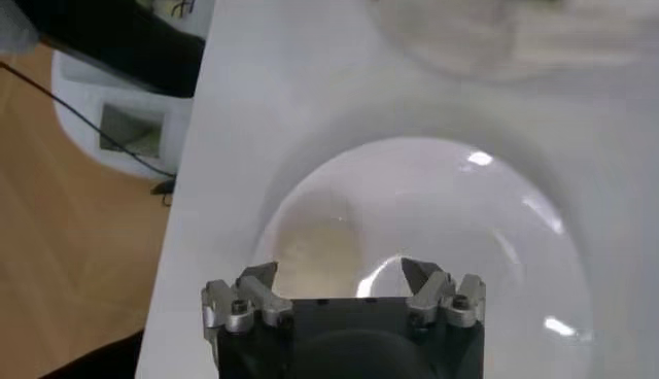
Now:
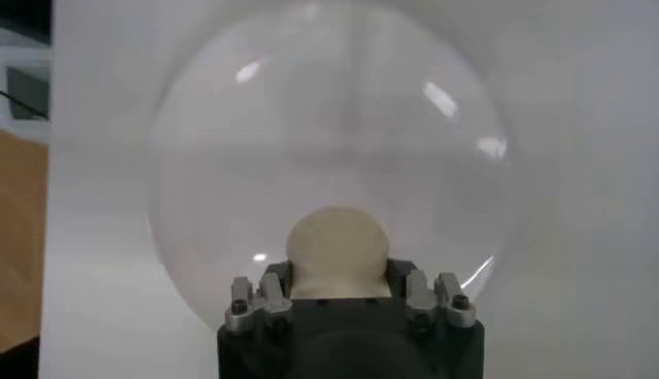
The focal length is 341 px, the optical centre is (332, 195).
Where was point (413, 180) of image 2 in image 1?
[491, 303]
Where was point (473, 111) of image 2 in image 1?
[558, 247]
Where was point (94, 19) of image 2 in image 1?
[222, 119]
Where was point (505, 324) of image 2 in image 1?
out of view
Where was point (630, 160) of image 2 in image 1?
out of view
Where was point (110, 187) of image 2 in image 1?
[212, 270]
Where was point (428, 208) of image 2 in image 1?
[504, 332]
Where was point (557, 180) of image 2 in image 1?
[638, 322]
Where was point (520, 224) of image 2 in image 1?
[595, 360]
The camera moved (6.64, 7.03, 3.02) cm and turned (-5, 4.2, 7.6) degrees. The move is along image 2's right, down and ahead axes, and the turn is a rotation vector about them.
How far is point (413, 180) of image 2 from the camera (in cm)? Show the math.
Same point in image 1: (491, 303)
Lens distortion: small
Without the rotation = (491, 303) rotated by (5, -4.2, -7.6) degrees = (469, 249)
Parallax in y = 249 - 180 = 69 px
Pixels from centre = 249 - 195 = 54 px
Depth = (focal length · move down - pixels from centre · move ahead) / parallax = (341 · 7.03 - 54 · 3.02) / 69 = (2397.23 - 163.08) / 69 = 2234.15 / 69 = 32.4 cm
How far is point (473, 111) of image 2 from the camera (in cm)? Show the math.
Same point in image 1: (558, 247)
Lens distortion: small
Without the rotation = (558, 247) rotated by (5, -4.2, -7.6) degrees = (525, 188)
Parallax in y = 188 - 111 = 77 px
Pixels from centre = 188 - 195 = -7 px
Depth = (focal length · move down - pixels from centre · move ahead) / parallax = (341 · 7.03 - (-7) · 3.02) / 77 = (2397.23 - (-21.14)) / 77 = 2418.37 / 77 = 31.4 cm
